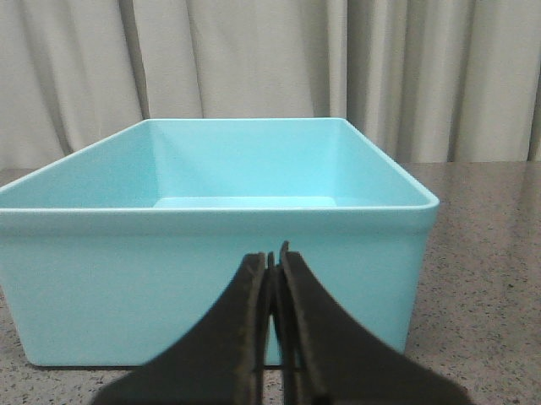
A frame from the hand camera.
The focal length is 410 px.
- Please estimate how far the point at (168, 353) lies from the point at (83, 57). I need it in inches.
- 26.0 in.
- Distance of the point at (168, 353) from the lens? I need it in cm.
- 6.6 cm.
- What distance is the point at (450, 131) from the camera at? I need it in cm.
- 71.3 cm.
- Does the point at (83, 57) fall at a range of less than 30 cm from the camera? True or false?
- False.
